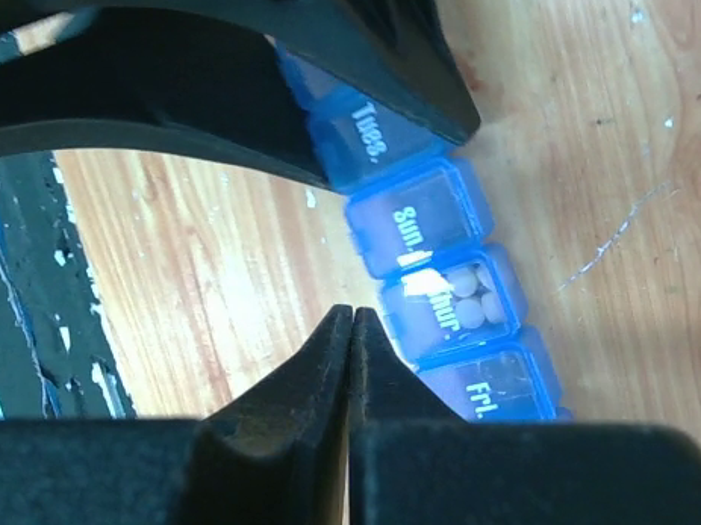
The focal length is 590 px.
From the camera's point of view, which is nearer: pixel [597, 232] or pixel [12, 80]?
pixel [12, 80]
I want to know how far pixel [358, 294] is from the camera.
21.6 cm
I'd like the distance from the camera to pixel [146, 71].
14.5 cm
